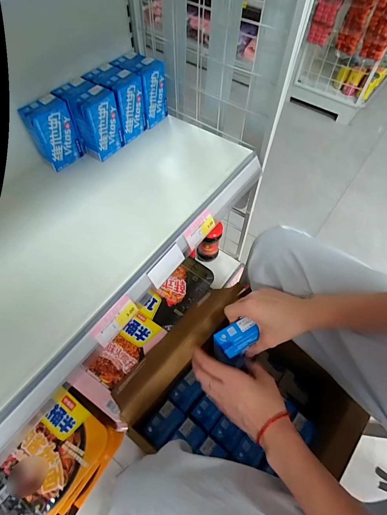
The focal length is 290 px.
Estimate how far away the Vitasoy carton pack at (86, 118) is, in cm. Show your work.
Edge pixels: (74, 80), (114, 153)
Real size ≈ 15.1 cm
Apparent size = √((114 - 74)² + (153 - 80)²) = 83 px
Depth = focal length · real size / apparent size = 290 · 15.1 / 83 = 52.8 cm
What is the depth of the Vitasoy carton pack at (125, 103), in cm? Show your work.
Edge pixels: (104, 64), (144, 131)
Real size ≈ 15.0 cm
Apparent size = √((144 - 104)² + (131 - 64)²) = 78 px
Depth = focal length · real size / apparent size = 290 · 15.0 / 78 = 55.8 cm
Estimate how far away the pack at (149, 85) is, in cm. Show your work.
Edge pixels: (123, 55), (160, 121)
Real size ≈ 15.4 cm
Apparent size = √((160 - 123)² + (121 - 55)²) = 76 px
Depth = focal length · real size / apparent size = 290 · 15.4 / 76 = 58.8 cm
